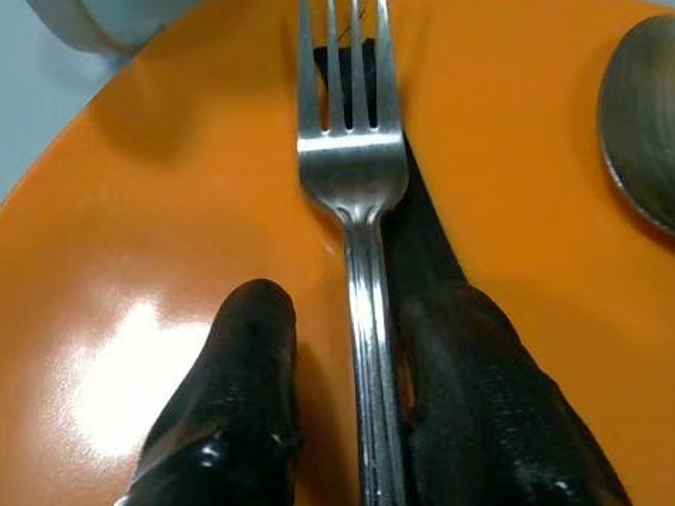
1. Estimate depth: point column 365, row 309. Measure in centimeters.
10.2
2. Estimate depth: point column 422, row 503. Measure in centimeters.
7.6
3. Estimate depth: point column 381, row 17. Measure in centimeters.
13.7
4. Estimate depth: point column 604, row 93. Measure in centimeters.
12.5
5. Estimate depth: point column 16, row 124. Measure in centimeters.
14.6
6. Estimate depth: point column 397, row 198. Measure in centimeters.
11.6
